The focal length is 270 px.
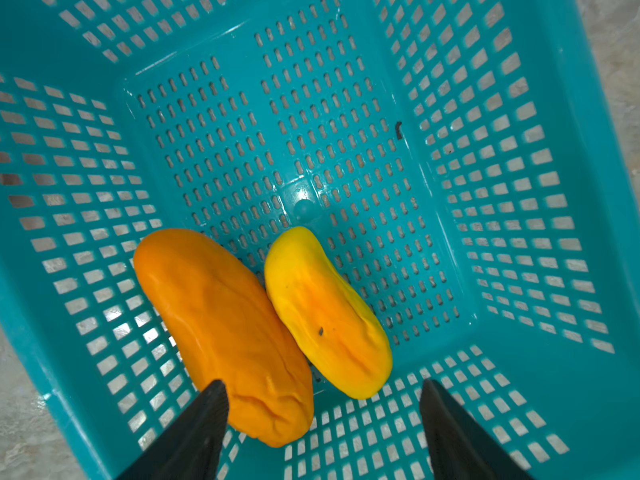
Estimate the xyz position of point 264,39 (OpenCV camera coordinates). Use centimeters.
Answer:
(-4.2, -14.1, 20.5)

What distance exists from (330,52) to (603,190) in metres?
0.19

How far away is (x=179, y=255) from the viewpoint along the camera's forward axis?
0.498ft

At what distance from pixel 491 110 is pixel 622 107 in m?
0.16

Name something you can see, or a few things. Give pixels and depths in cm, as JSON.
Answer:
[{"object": "orange mango", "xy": [227, 333], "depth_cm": 15.9}, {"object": "yellow mango", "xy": [325, 317], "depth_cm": 17.7}]

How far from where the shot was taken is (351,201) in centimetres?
21.5

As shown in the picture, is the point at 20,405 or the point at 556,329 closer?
the point at 556,329

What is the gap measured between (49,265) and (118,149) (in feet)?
0.31

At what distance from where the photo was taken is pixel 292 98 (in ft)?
0.68

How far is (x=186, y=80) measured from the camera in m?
0.21

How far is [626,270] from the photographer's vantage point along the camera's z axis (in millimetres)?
112

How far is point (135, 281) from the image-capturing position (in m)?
0.17

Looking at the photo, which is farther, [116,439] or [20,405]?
[20,405]

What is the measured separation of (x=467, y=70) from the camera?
0.14 m

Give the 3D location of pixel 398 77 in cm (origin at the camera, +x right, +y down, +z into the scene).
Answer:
(5.8, -11.2, 19.8)

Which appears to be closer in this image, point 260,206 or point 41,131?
point 41,131

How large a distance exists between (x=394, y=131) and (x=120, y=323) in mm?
216

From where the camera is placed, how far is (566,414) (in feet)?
0.47
